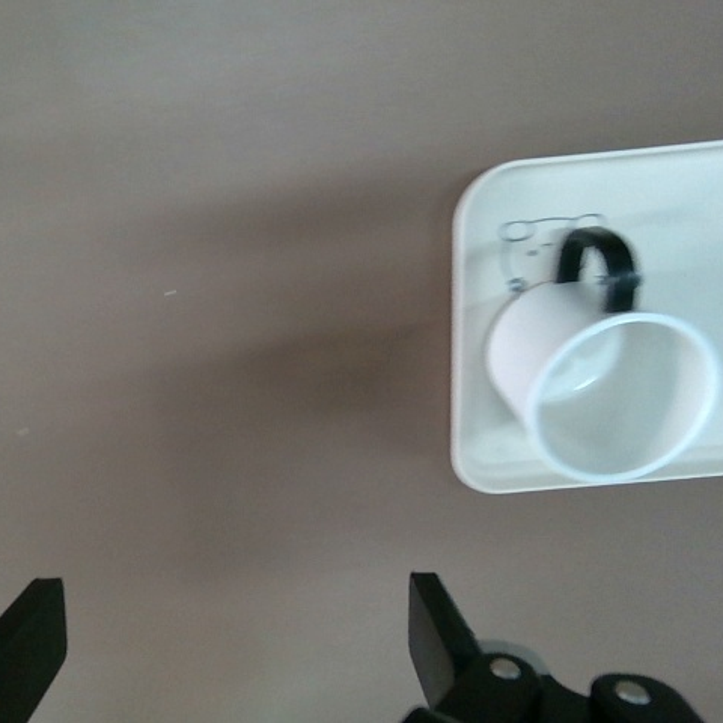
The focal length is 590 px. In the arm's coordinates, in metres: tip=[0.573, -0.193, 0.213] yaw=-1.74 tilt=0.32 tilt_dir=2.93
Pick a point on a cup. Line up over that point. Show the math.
Cup: at (604, 395)
Where the gripper would land: (264, 326)
Gap right in the image ≈ 0.223 m
Gap up in the image ≈ -0.051 m
Image right, in the arm's axes = (cos(yaw), sin(yaw)) = (cos(-1.74), sin(-1.74)) = (-0.168, -0.986)
Image up, in the arm's axes = (-sin(yaw), cos(yaw)) = (0.986, -0.168)
Move = gap right × image right + gap up × image up = 0.223 × (-0.168, -0.986) + (-0.051) × (0.986, -0.168) = (-0.088, -0.211) m
New position = tip + move = (0.573, -0.193) + (-0.088, -0.211) = (0.485, -0.404) m
Length of the move = √((-0.088)² + (-0.211)²) = 0.229 m
Lined up before moving (within 0.02 m)? 0.229 ≥ 0.02, so no
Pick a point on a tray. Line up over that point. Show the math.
Tray: at (487, 288)
Where the gripper would land: (264, 326)
Gap right in the image ≈ 0.135 m
Gap up in the image ≈ 0.023 m
Image right, in the arm's axes = (cos(yaw), sin(yaw)) = (cos(-1.74), sin(-1.74)) = (-0.168, -0.986)
Image up, in the arm's axes = (-sin(yaw), cos(yaw)) = (0.986, -0.168)
Move = gap right × image right + gap up × image up = 0.135 × (-0.168, -0.986) + 0.023 × (0.986, -0.168) = (0.000, -0.137) m
New position = tip + move = (0.573, -0.193) + (0.000, -0.137) = (0.573, -0.330) m
Length of the move = √(0.000² + (-0.137)²) = 0.137 m
Lined up before moving (within 0.02 m)? 0.137 ≥ 0.02, so no
